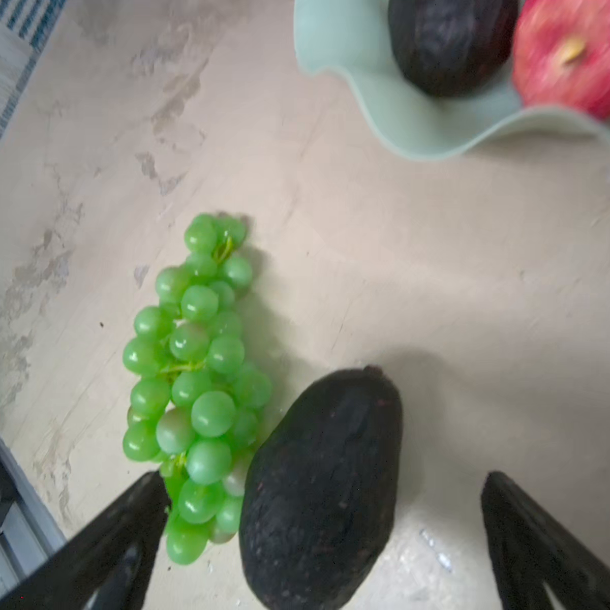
<question>If a caption for this image read 'the apple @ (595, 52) is on the right, the dark avocado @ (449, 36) is on the left', would the caption contain an error?</question>
<answer>no</answer>
<question>Would pushing the dark avocado to the right, as seen from the camera, move it toward the apple?</question>
<answer>yes</answer>
